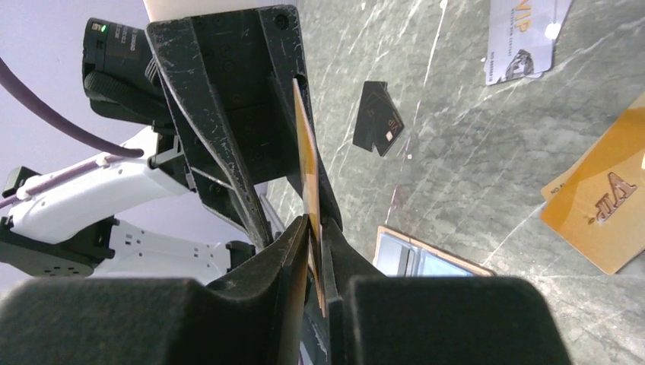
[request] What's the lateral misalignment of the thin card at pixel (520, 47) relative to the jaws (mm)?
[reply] For the fingers to line up with the thin card at pixel (520, 47), the hand should shift 156 millimetres right.
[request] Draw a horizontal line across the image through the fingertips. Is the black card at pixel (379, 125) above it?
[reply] Yes.
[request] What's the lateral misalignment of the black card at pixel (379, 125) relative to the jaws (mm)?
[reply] For the fingers to line up with the black card at pixel (379, 125), the hand should shift 70 millimetres right.
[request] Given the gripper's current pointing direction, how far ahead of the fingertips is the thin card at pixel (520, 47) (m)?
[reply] The gripper's remaining advance to be level with the thin card at pixel (520, 47) is 0.164 metres.
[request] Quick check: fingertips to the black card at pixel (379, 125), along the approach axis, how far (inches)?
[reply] The forward distance from the fingertips along the gripper's pointing direction to the black card at pixel (379, 125) is 9.6 inches.
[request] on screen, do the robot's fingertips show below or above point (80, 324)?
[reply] In the photo, the robot's fingertips are above point (80, 324).
